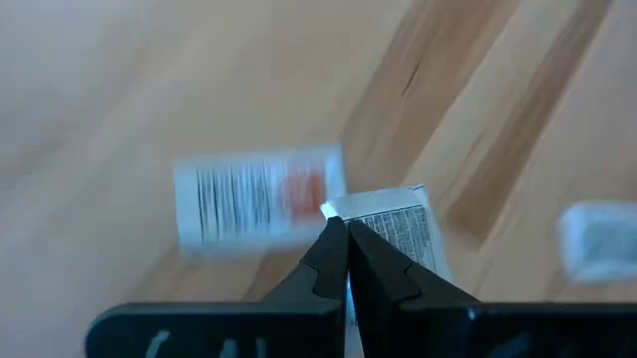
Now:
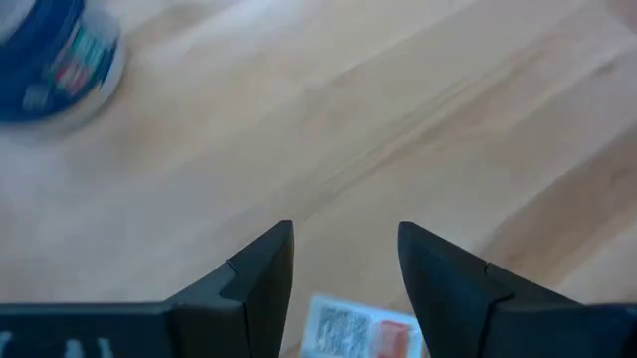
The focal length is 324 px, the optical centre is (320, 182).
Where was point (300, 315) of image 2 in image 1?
[167, 197]
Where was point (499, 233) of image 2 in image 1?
[397, 31]
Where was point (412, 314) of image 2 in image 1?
[322, 150]
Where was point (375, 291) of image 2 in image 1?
[266, 136]
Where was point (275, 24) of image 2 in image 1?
out of view
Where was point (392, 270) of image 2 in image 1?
[281, 105]
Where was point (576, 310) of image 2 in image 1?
on the gripper
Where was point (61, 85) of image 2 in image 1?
out of view
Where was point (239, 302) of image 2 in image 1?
on the gripper
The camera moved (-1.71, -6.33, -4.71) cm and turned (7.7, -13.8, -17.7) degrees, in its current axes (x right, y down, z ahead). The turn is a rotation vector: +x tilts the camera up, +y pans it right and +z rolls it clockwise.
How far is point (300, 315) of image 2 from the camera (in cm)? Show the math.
Same point in image 1: (167, 197)
Lens distortion: small
Without the rotation = (167, 197) rotated by (-7.7, 13.8, 17.7) degrees = (249, 205)
Shift in y = 205 - 315 = -110 px
Pixels from centre = 205 - 182 = 23 px
Depth = (focal length * move down - pixels from centre * move ahead) / shift = (324 * (-6.33) - 23 * (-4.71)) / (-110) = (-2050.92 - (-108.33)) / (-110) = -1942.59 / (-110) = 17.7 cm
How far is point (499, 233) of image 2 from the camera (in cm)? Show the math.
Same point in image 1: (397, 31)
Lens distortion: small
Without the rotation = (397, 31) rotated by (-7.7, 13.8, 17.7) degrees = (519, 112)
Shift in y = 112 - 233 = -121 px
Pixels from centre = 112 - 182 = -70 px
Depth = (focal length * move down - pixels from centre * move ahead) / shift = (324 * (-6.33) - (-70) * (-4.71)) / (-121) = (-2050.92 - 329.7) / (-121) = -2380.62 / (-121) = 19.7 cm
